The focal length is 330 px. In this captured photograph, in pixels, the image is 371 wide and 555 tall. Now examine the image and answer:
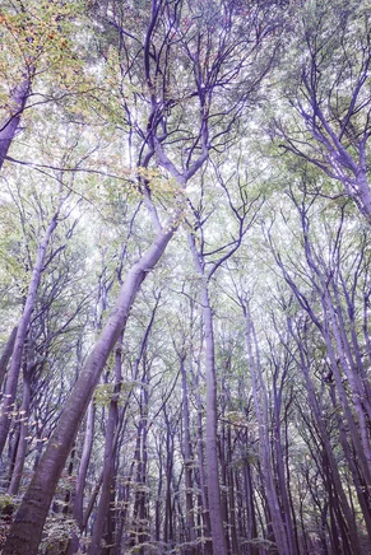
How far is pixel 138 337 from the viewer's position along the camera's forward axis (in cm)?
1857

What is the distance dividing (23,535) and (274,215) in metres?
12.7

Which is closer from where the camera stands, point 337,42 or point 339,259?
point 337,42

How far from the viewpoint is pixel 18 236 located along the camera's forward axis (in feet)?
39.3

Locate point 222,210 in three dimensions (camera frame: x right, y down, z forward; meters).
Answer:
(1.56, -2.70, 13.98)

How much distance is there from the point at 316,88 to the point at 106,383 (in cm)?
1066

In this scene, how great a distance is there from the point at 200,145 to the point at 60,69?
6872mm

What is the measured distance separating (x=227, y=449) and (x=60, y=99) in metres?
17.9

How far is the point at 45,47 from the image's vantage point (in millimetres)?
4908

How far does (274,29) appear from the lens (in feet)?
32.1

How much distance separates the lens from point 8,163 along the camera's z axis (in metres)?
8.79

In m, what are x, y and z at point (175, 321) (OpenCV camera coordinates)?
(-0.49, 2.31, 16.88)

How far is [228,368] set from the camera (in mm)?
17364

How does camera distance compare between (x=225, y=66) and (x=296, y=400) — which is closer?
(x=225, y=66)

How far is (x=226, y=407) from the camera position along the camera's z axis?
18.7 meters

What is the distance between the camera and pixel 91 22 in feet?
30.7

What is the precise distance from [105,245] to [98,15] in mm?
6570

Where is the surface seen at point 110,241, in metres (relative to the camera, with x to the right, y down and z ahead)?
(-2.72, -1.26, 12.48)

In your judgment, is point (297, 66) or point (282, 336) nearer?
point (297, 66)

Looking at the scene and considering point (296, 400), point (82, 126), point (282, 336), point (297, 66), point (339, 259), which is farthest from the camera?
point (296, 400)

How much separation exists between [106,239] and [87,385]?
312 inches

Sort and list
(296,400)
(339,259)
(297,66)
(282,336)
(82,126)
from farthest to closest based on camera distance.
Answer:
(296,400) → (282,336) → (339,259) → (297,66) → (82,126)

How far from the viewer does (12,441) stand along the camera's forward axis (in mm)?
19693
